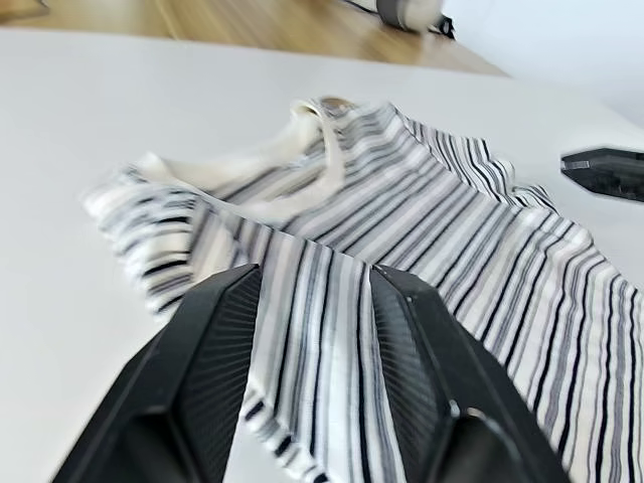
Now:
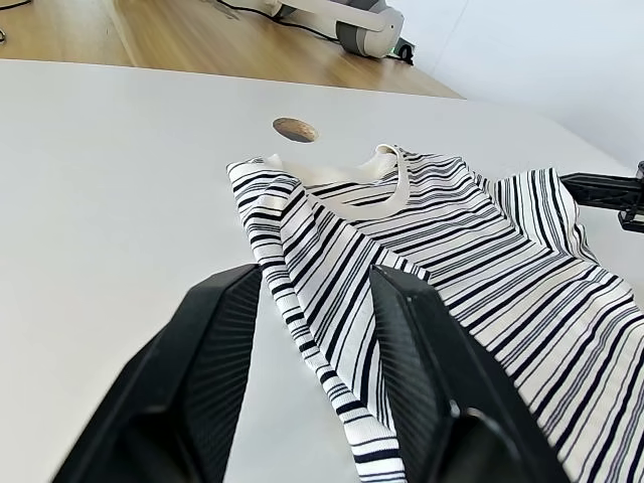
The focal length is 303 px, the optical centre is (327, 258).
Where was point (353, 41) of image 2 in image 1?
[393, 13]
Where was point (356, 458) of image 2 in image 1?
hidden
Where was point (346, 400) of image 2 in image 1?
hidden
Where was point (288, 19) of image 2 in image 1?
out of view
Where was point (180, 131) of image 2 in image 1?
[223, 106]
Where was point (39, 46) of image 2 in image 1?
[80, 15]
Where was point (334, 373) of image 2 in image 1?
hidden
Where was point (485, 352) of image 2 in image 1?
on the gripper
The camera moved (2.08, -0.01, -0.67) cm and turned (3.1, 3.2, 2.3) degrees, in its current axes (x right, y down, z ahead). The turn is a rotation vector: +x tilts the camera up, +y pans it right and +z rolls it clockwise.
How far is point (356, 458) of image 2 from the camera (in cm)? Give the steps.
Same point in image 1: hidden, so can't triangulate
Estimated depth ≈ 13.8 cm
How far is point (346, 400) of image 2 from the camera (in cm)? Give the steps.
Same point in image 1: hidden, so can't triangulate
Estimated depth ≈ 14.8 cm
